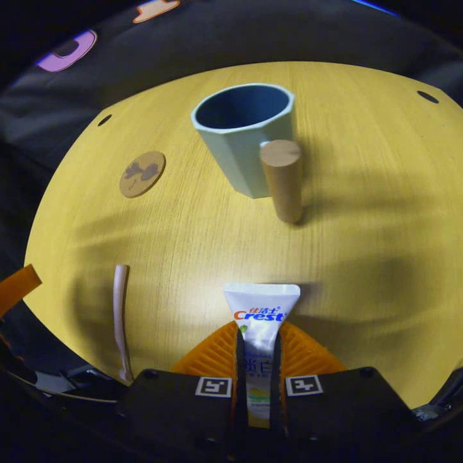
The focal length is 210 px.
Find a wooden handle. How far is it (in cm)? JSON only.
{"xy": [280, 153], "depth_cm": 9.8}
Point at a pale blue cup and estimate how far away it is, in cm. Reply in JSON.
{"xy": [244, 116], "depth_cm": 16.4}
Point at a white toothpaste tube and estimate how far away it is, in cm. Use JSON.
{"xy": [260, 303], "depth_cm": 12.6}
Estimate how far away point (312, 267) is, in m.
0.175
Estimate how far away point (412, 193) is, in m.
0.173
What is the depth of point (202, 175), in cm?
22.9
